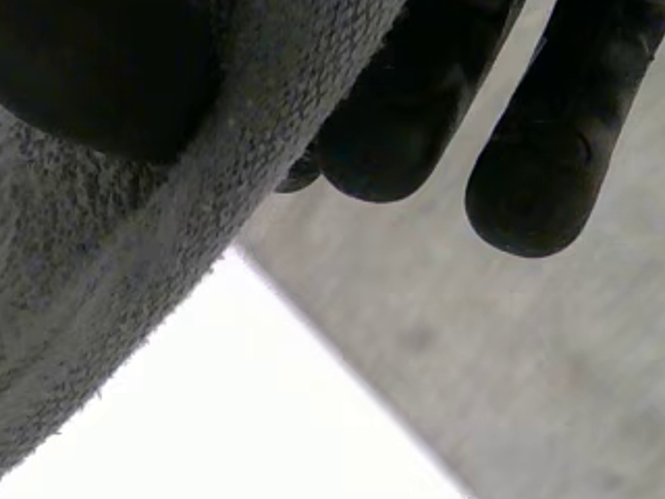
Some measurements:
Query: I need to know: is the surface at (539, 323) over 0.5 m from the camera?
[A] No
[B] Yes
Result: [B]
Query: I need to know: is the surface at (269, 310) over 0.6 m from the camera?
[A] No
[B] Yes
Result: [B]
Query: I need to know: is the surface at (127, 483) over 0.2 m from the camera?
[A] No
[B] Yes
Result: [B]
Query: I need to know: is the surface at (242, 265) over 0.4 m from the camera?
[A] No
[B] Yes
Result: [B]
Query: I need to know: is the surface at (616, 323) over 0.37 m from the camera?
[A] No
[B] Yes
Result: [B]
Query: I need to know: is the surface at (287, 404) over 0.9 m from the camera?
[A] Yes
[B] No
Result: [B]
